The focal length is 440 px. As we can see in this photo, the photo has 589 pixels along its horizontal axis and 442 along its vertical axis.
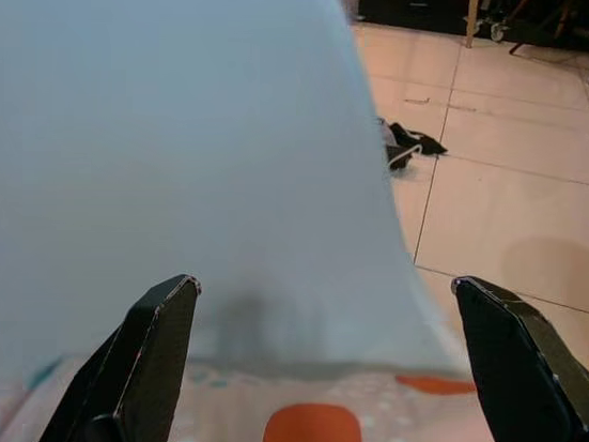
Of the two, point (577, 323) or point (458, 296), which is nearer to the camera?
point (458, 296)

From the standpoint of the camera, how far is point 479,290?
0.336 feet

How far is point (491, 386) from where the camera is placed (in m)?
0.090

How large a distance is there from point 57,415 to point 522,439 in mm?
81

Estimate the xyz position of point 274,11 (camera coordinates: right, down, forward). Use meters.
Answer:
(-0.014, -0.142, 0.300)

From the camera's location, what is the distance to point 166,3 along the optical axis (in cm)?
27.7

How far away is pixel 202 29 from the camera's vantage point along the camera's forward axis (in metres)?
0.290

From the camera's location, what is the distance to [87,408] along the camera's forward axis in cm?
6.7

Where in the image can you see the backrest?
[168, 138]

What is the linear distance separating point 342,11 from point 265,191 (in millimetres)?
140

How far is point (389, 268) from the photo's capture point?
0.397 metres

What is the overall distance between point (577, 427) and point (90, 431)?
0.074 meters

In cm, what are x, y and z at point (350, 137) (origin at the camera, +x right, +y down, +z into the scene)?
(4.4, -6.6, 34.8)

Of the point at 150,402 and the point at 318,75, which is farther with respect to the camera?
the point at 318,75

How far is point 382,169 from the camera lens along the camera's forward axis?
14.35 inches

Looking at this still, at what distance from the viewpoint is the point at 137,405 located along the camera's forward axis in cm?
7.3

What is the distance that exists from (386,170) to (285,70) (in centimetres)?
11.8
